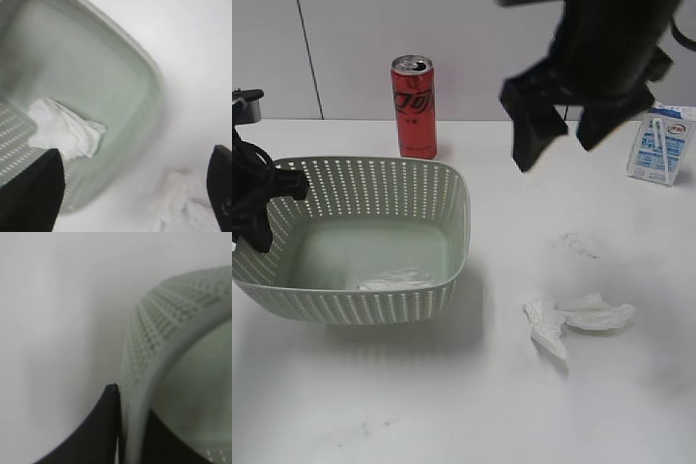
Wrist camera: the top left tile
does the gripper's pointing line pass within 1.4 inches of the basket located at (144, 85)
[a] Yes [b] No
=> a
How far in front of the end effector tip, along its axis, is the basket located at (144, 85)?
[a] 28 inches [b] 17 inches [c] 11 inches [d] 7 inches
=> d
